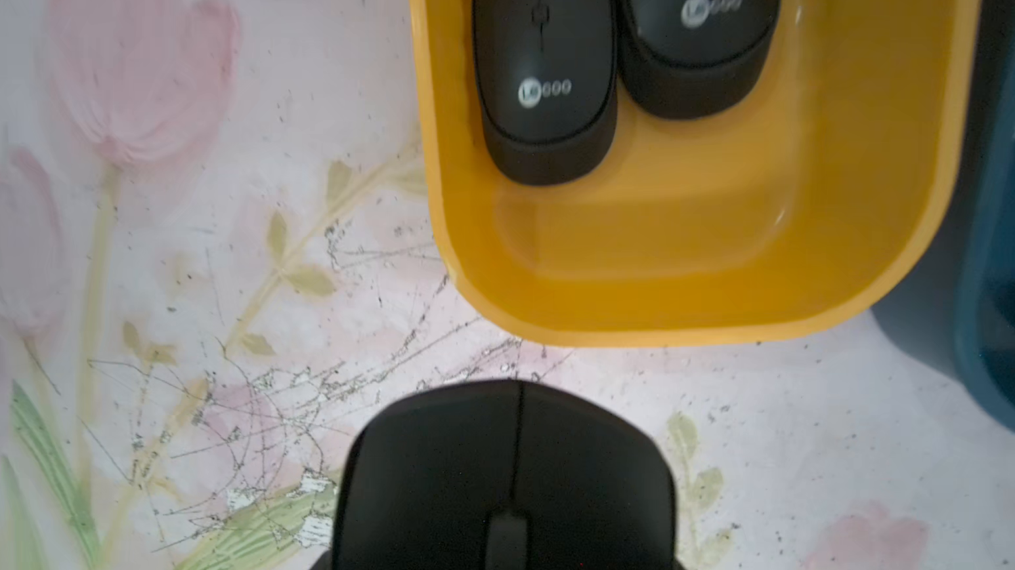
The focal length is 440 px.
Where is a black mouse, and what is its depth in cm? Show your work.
Location: (545, 26)
Edges: (475, 59), (616, 57)
Size in the image = √((616 - 475)² + (59 - 57)²) = 141 px
True size ≈ 5.6 cm
Depth = focal length × true size / size in the image = 440 × 5.6 / 141 = 17.5 cm
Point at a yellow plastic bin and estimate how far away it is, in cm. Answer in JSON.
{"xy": [742, 225], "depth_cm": 20.1}
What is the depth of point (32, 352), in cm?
27.4
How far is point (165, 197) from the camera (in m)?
0.24
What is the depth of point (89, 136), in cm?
24.3
